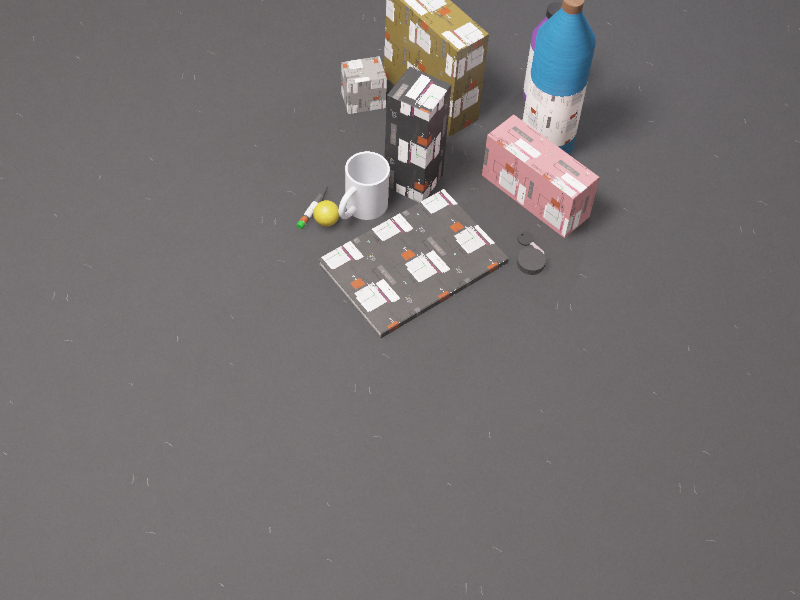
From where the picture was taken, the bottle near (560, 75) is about 199 cm away.
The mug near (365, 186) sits 201 cm from the camera.
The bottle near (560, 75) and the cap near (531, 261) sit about 28 cm from each other.
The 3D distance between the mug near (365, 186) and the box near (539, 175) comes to 26 cm.
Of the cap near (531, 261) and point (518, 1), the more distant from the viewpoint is point (518, 1).
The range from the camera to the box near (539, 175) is 201 cm.
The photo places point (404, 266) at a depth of 201 cm.
